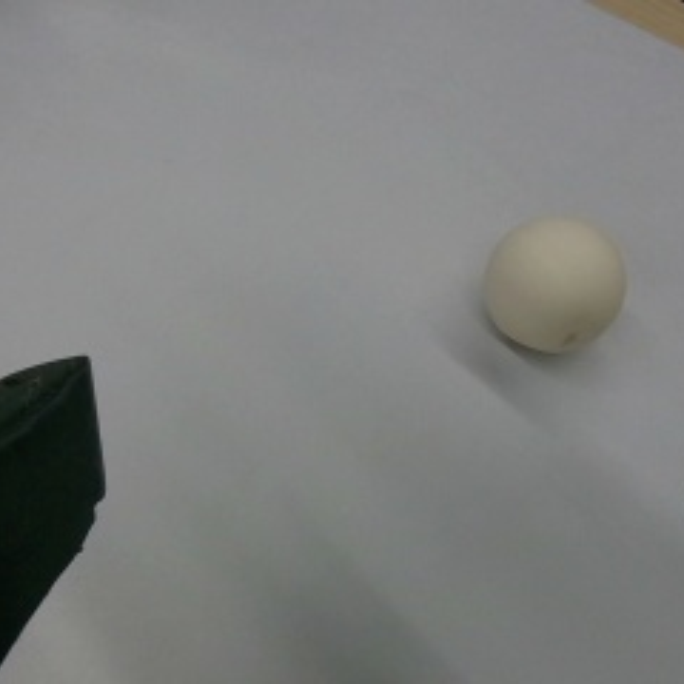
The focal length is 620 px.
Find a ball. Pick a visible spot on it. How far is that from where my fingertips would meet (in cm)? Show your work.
Where the fingertips would meet: pixel (395, 377), depth ≈ 11.2 cm
Ball: pixel (554, 283), depth ≈ 16.8 cm
Forward = object depth − fingertip depth = 16.8 − 11.2 = 5.6 cm
Right of the fingertips ≈ 4.7 cm
Down from the fingertips ≈ -2.2 cm
Straight-line distance = √(forward² + right² + down²) = √(5.6² + 4.7² + (-2.2)²) = 7.6 cm
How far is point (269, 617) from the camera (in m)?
0.143
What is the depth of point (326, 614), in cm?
14.4
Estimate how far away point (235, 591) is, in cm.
14.5
